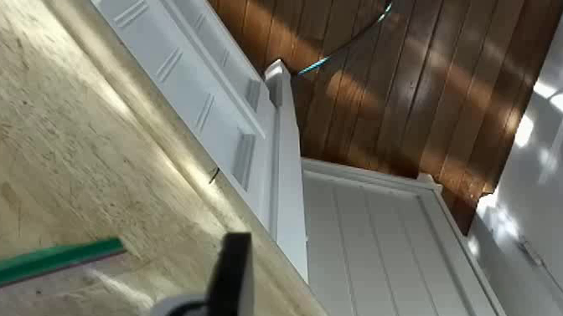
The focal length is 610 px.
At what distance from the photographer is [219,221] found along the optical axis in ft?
1.588

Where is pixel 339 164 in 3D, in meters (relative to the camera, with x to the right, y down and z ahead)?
(0.146, 0.016, 1.526)

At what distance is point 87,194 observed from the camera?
1.561 feet

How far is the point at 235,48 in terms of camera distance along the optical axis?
0.906 meters

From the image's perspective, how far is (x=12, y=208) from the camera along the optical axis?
1.579 ft

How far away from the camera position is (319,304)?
0.522 m

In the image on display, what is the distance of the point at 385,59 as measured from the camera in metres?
1.433

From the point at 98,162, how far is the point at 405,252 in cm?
77.8

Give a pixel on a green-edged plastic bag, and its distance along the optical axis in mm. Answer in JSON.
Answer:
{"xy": [28, 270], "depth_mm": 501}

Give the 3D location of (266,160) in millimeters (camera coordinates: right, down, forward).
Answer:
(-17, 4, 724)

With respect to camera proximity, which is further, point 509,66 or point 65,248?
point 509,66

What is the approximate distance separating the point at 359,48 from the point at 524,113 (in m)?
0.431

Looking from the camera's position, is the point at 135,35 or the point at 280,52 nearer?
the point at 135,35

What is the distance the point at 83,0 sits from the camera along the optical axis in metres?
0.437

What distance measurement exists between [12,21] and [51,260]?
0.618 ft

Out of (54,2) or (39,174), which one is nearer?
(54,2)

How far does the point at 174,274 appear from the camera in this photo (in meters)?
0.502

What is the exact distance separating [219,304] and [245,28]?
1324 mm
